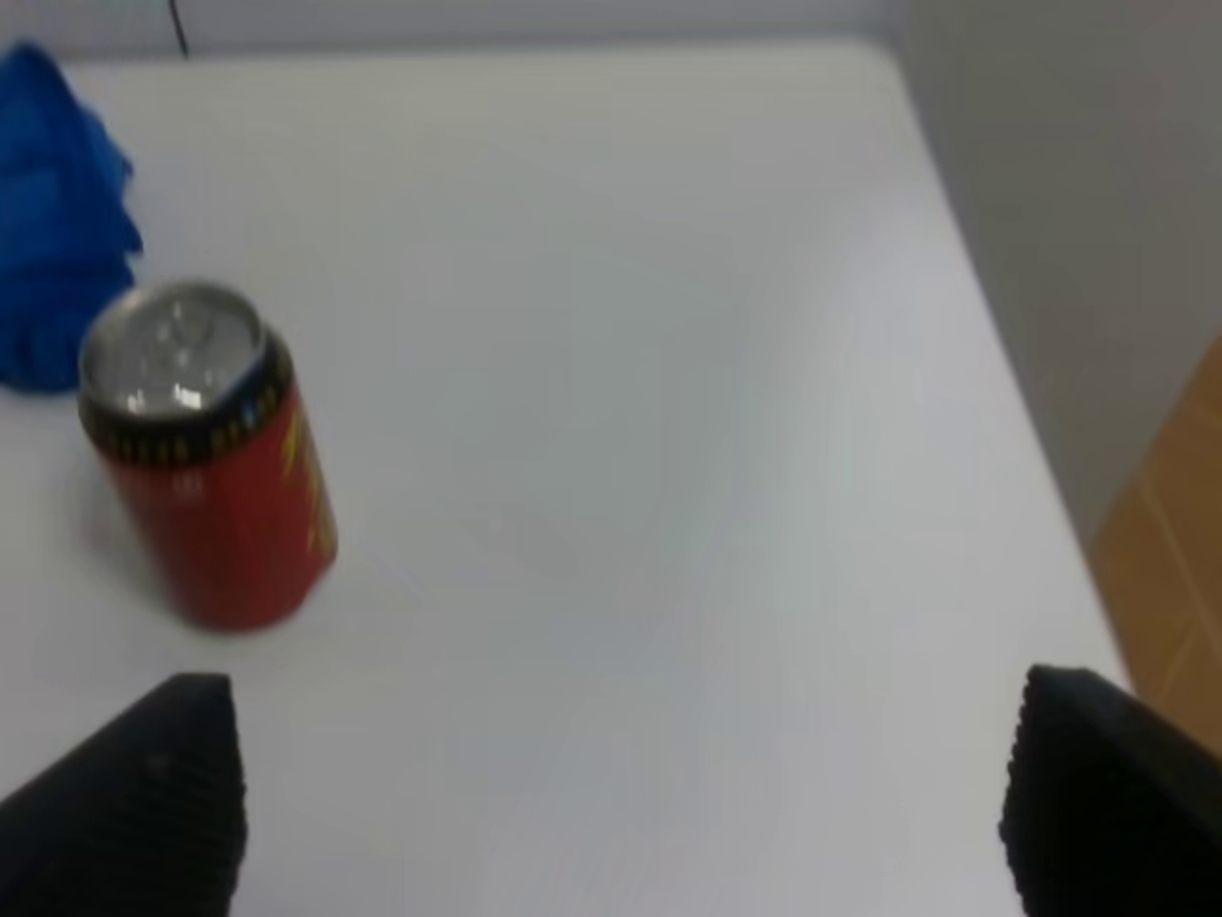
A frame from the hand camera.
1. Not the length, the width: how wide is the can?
59mm.
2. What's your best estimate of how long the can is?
119mm.
